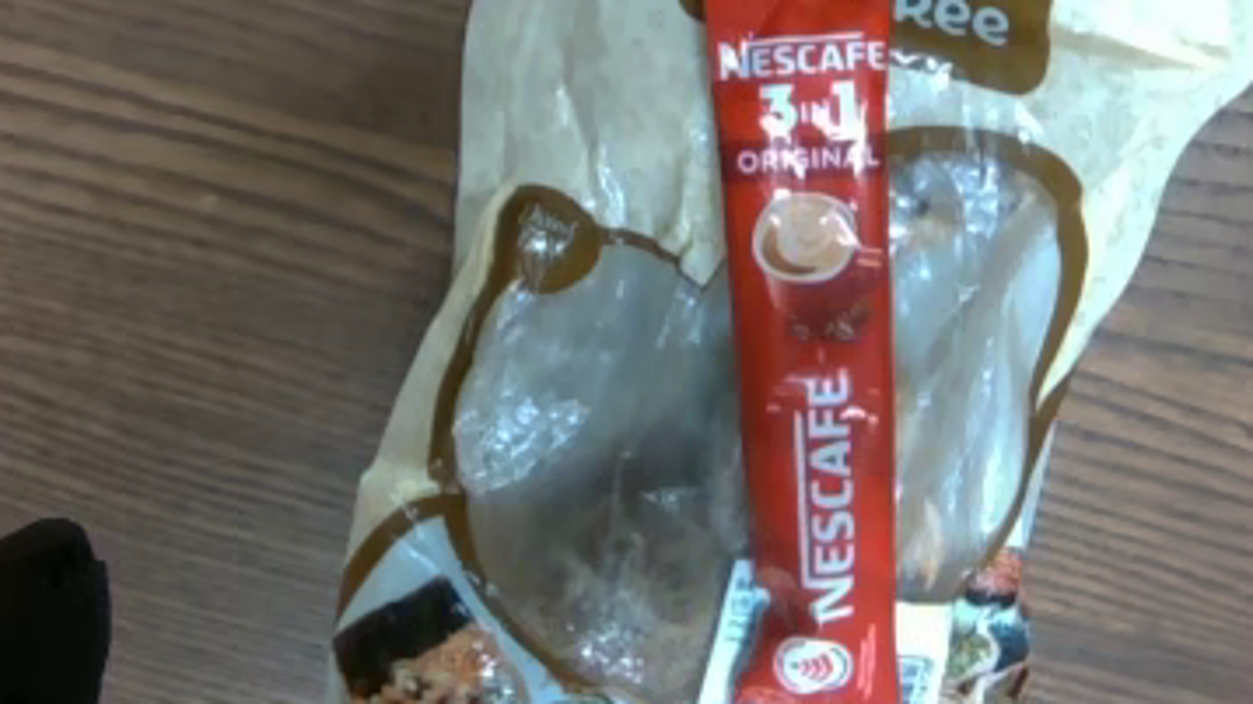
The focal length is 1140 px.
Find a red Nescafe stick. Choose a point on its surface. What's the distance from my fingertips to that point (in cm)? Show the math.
Where the fingertips would meet: pixel (680, 588), depth ≈ 9.5 cm
Red Nescafe stick: pixel (799, 1), depth ≈ 20.0 cm
Forward = object depth - fingertip depth = 20.0 - 9.5 = 10.5 cm
Right of the fingertips ≈ 2.0 cm
Down from the fingertips ≈ -6.6 cm
Total distance = √(forward² + right² + down²) = √(10.5² + 2.0² + (-6.6)²) = 12.6 cm
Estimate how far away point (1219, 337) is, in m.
0.241
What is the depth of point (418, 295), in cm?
24.7
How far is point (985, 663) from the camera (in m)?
0.235
